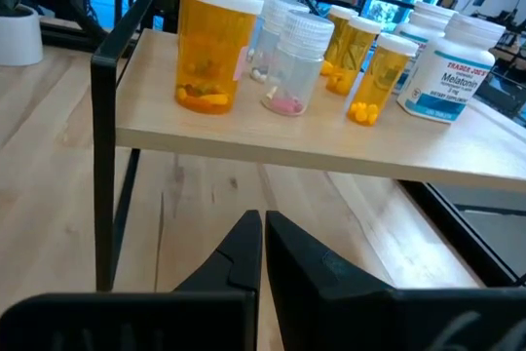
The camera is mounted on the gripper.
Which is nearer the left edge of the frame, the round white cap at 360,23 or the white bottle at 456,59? The round white cap.
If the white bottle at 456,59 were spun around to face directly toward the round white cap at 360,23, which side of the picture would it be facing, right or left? Left.
